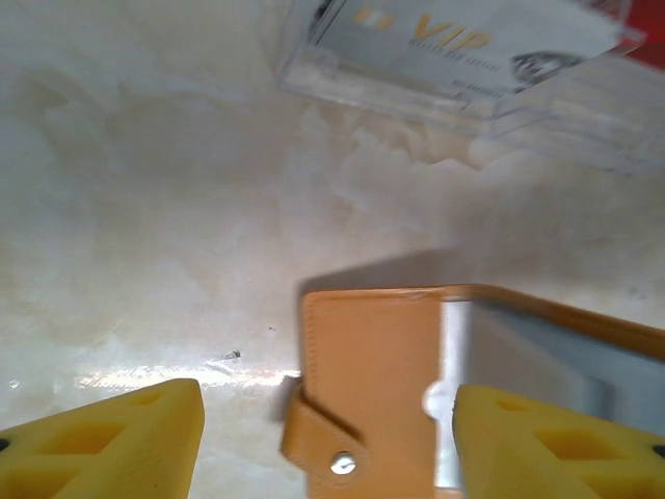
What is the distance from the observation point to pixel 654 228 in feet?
0.75

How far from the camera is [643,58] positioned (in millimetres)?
166

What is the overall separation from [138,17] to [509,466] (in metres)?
0.16

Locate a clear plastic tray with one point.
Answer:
(540,99)

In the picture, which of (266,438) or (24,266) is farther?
(266,438)

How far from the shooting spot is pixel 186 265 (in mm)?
151

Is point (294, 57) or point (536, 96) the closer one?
point (294, 57)

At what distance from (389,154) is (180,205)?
85 mm

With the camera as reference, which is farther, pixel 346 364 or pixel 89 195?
pixel 346 364

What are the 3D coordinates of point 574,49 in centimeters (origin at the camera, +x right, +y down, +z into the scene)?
(8.3, -6.8, 13.4)

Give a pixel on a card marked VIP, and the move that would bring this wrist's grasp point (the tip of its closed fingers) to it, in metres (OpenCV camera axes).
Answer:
[447, 42], offset (0.040, -0.105, 0.042)

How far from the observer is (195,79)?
141mm

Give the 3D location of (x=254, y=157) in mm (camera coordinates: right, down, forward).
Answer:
(-27, -35, 152)

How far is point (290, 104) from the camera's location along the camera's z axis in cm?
15.3

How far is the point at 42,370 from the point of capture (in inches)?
5.56

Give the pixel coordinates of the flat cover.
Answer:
[364,385]

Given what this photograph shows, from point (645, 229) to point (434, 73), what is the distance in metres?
0.17

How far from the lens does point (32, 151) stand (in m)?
0.13

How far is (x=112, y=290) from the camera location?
14.4 centimetres

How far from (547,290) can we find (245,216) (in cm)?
16.0
